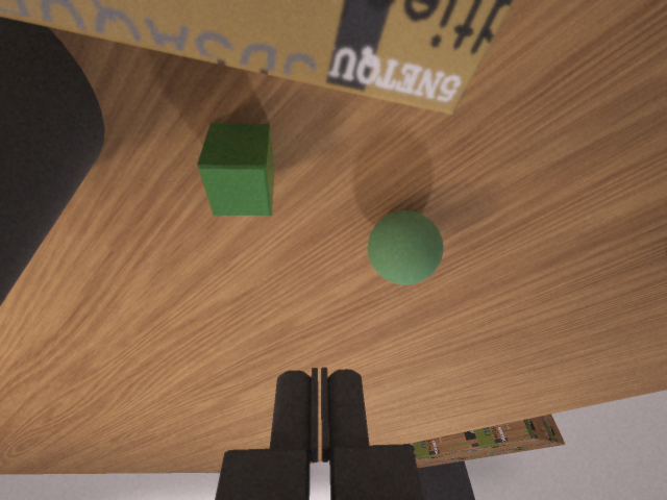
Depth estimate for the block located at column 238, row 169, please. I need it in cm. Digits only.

11.2

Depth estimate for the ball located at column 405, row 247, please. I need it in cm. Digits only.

15.1

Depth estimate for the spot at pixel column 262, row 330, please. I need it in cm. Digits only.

27.9

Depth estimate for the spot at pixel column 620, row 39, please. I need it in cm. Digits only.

11.7

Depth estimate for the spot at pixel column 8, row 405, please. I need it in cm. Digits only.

37.9

